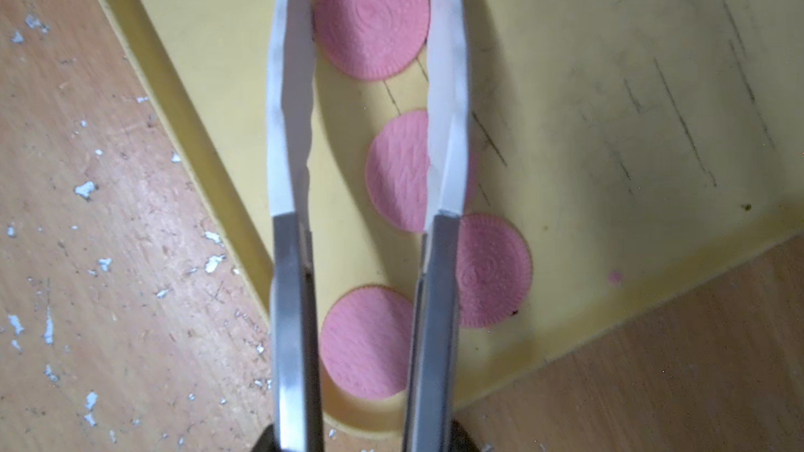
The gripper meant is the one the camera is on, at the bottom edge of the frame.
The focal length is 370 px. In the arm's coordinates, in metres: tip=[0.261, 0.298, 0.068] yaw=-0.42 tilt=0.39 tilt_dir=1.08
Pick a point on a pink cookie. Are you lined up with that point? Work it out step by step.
Pink cookie: pixel (371, 6)
Where the gripper would land: (351, 355)
Gap right in the picture ≈ 0.005 m
Gap up in the picture ≈ 0.125 m
Picture right, in the arm's axes = (cos(yaw), sin(yaw)) = (cos(-0.42), sin(-0.42)) = (0.913, -0.408)
Picture up, in the arm's axes = (-sin(yaw), cos(yaw)) = (0.408, 0.913)
Move = gap right · picture right + gap up · picture up = 0.005 · (0.913, -0.408) + 0.125 · (0.408, 0.913) = (0.056, 0.112) m
Goal = tip + move = (0.261, 0.298) + (0.056, 0.112) = (0.317, 0.410) m
Distance to move = √(0.056² + 0.112²) = 0.125 m
Lined up (within 0.02 m)? 0.125 ≥ 0.02, so no
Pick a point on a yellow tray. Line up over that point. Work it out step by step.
Yellow tray: pixel (674, 42)
Where the gripper would land: (351, 355)
Gap right in the picture ≈ 0.122 m
Gap up in the picture ≈ 0.115 m
Picture right, in the arm's axes = (cos(yaw), sin(yaw)) = (cos(-0.42), sin(-0.42)) = (0.913, -0.408)
Picture up, in the arm's axes = (-sin(yaw), cos(yaw)) = (0.408, 0.913)
Move = gap right · picture right + gap up · picture up = 0.122 · (0.913, -0.408) + 0.115 · (0.408, 0.913) = (0.158, 0.055) m
Goal = tip + move = (0.261, 0.298) + (0.158, 0.055) = (0.419, 0.353) m
Distance to move = √(0.158² + 0.055²) = 0.167 m
Lined up to begin with (within 0.02 m)? 0.167 ≥ 0.02, so no
